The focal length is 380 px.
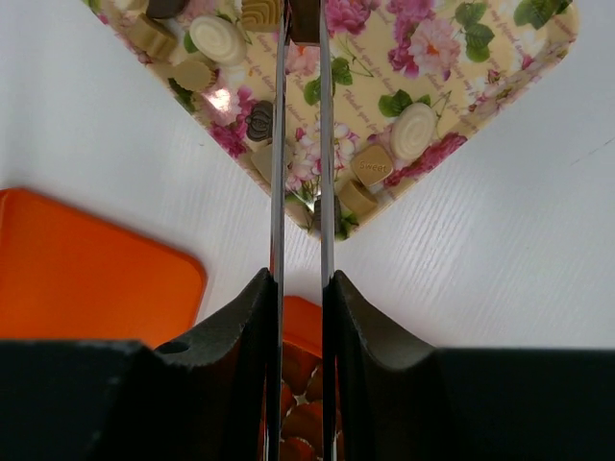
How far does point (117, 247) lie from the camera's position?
1.002 ft

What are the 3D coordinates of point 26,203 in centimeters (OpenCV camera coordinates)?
(-22.8, -2.2, 30.1)

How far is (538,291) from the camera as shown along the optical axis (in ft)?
0.929

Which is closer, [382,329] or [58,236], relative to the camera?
[382,329]

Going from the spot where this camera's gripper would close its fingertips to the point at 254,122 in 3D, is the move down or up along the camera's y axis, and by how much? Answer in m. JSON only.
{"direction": "up", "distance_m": 0.089}

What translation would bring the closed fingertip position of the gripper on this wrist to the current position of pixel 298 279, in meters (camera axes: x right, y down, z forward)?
(-0.006, 0.021, 0.150)

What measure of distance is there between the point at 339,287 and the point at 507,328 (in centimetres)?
23.9

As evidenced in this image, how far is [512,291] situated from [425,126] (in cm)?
14.6

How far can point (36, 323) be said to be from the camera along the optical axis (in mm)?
338

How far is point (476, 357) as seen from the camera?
0.110 feet

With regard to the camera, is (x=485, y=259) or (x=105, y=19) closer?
(x=105, y=19)

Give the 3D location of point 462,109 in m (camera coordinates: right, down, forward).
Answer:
(0.102, -0.080, 0.248)

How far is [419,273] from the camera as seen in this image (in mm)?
288

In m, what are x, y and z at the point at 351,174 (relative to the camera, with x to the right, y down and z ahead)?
(0.030, -0.040, 0.268)

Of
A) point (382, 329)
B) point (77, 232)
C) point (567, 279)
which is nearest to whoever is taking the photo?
point (382, 329)

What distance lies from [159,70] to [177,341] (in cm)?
22.8

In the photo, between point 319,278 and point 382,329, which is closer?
point 382,329

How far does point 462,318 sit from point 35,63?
37.2 centimetres

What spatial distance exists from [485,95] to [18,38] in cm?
32.5

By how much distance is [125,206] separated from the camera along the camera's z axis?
295 mm

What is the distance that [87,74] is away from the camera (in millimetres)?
266

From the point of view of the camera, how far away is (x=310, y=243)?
0.289m

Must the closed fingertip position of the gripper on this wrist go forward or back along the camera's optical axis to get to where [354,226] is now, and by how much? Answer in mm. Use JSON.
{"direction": "forward", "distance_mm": 117}

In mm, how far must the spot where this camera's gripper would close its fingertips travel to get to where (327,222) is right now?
24

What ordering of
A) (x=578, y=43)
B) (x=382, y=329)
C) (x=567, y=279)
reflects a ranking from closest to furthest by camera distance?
1. (x=382, y=329)
2. (x=578, y=43)
3. (x=567, y=279)

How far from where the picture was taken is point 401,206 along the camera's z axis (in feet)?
0.898

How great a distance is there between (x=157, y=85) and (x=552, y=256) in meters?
0.311
